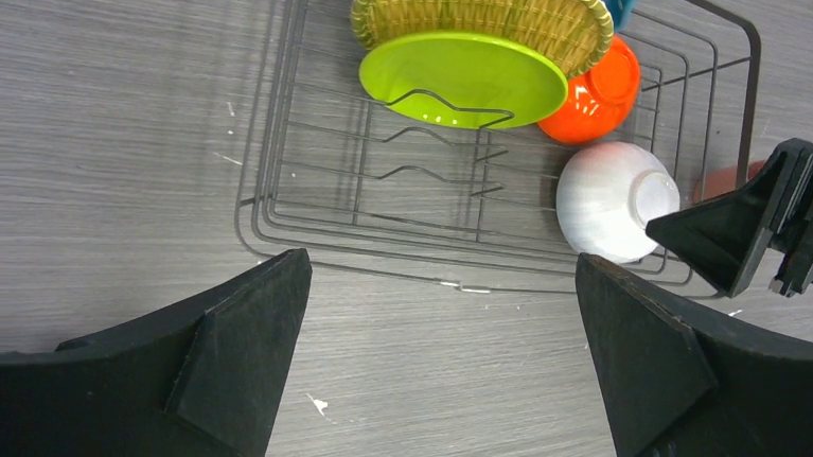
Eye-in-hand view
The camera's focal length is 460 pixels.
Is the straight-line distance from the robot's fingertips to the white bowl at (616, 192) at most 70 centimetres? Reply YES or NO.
YES
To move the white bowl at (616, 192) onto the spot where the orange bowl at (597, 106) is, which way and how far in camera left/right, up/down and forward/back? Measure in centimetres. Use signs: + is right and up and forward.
[-1.8, 7.3, -0.5]
